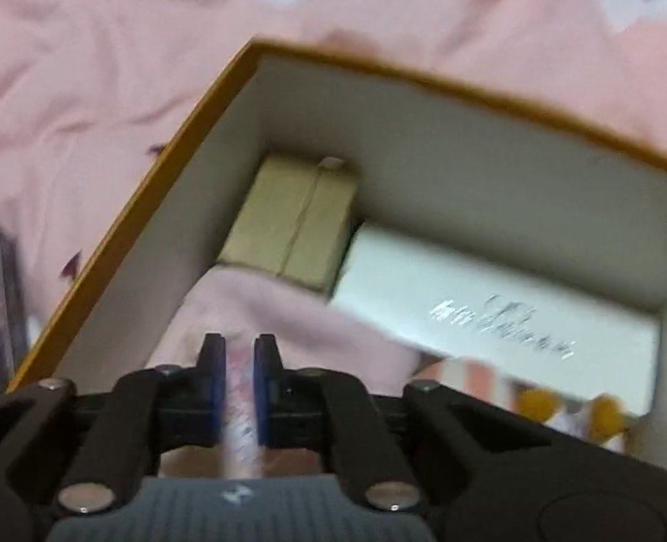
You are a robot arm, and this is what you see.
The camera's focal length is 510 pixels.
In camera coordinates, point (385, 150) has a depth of 20 cm.
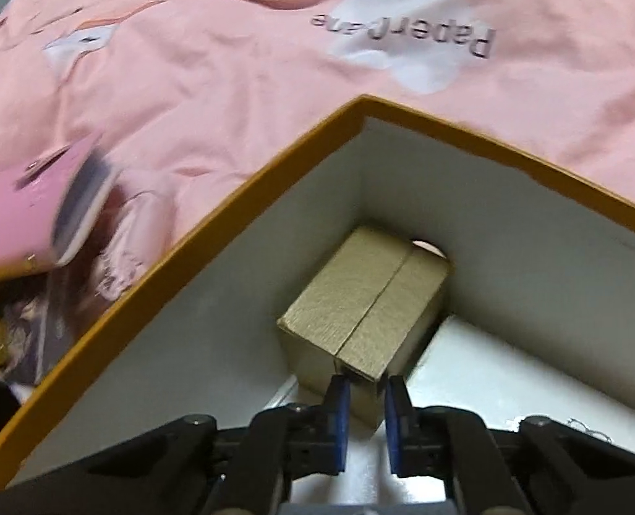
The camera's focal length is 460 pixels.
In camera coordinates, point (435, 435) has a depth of 10 cm.
